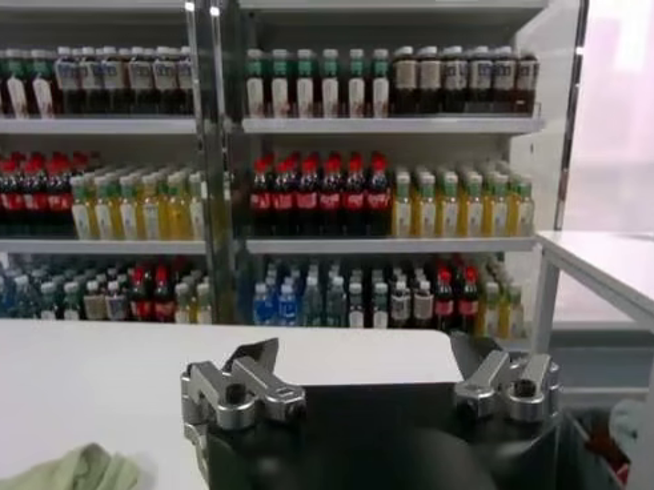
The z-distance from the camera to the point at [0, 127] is 1.35 meters.
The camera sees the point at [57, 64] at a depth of 1.32 meters.
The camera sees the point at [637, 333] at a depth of 1.75 meters.
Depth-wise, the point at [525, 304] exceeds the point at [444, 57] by 0.20 meters.
